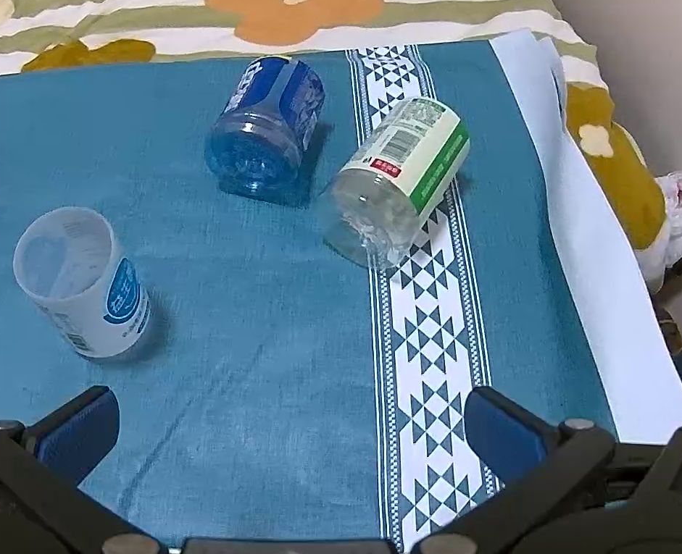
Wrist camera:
The spot at pixel [335, 448] appears at a camera distance of 11.5 inches.
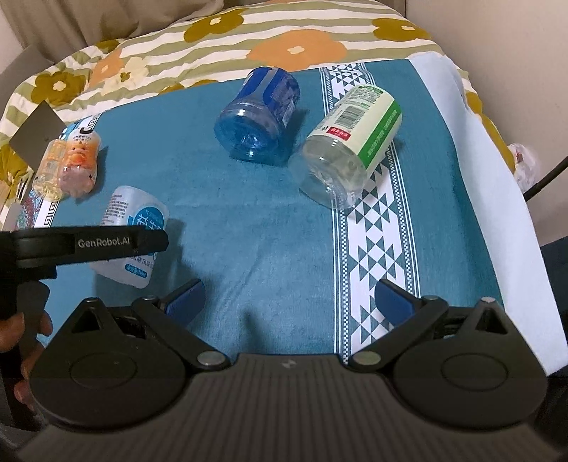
The spot at pixel [240, 350] appears at a camera distance of 7.4 inches.
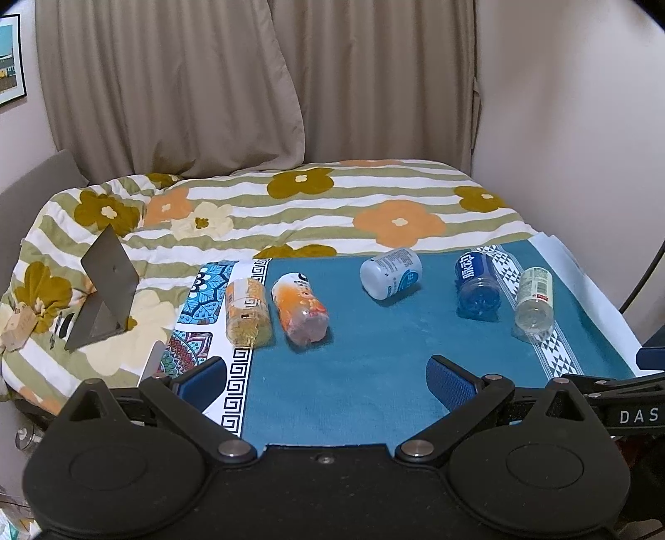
The spot at pixel [332, 173] appears at a camera distance of 48.2 inches.
